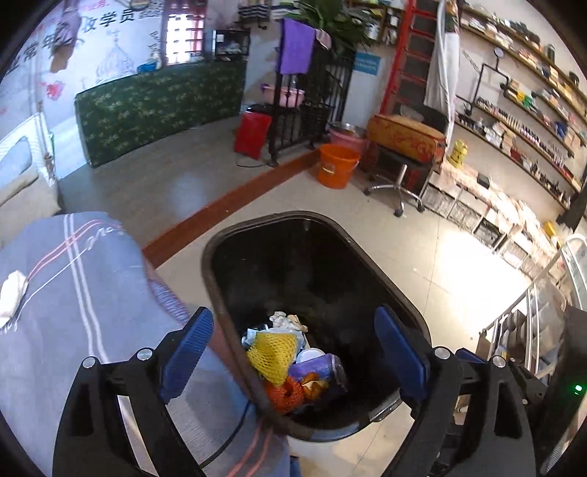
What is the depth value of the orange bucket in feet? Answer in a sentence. It's about 5ft away.
